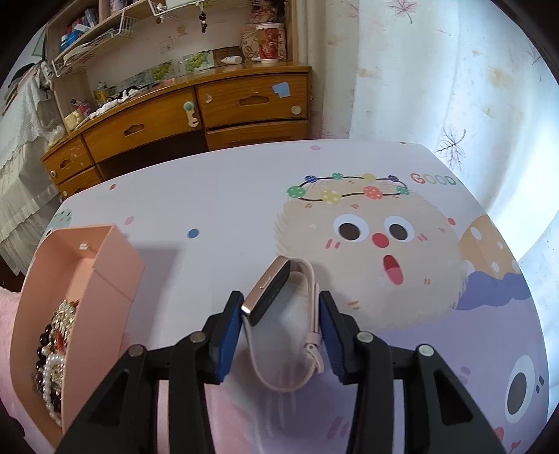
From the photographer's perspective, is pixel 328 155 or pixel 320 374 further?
pixel 328 155

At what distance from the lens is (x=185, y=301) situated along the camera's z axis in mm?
131

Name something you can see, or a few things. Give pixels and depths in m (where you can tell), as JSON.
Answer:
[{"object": "box", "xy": [104, 276], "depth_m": 0.101}, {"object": "smartwatch", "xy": [269, 290], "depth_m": 0.117}, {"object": "floral curtain", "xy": [437, 76]}, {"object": "pink strap", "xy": [312, 338], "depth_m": 0.106}]

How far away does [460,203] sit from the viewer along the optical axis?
0.18m

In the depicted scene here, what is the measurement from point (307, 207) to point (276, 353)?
0.390 feet

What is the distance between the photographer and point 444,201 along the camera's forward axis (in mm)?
185

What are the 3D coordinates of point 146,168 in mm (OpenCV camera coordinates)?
(-190, -102, 249)

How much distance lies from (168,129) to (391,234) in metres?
0.69

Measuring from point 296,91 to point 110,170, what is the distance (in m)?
0.77

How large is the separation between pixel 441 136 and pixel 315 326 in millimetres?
326

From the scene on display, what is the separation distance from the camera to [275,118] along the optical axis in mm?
588

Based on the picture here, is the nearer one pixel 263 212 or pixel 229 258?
pixel 229 258

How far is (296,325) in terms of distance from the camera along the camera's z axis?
0.12 m

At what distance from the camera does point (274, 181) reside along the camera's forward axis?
206 millimetres

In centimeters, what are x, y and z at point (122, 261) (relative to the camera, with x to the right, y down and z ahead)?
(-11.2, 1.5, 12.0)

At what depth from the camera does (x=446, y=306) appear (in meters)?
0.12

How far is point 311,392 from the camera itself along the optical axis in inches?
3.71

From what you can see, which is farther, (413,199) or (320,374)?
(413,199)
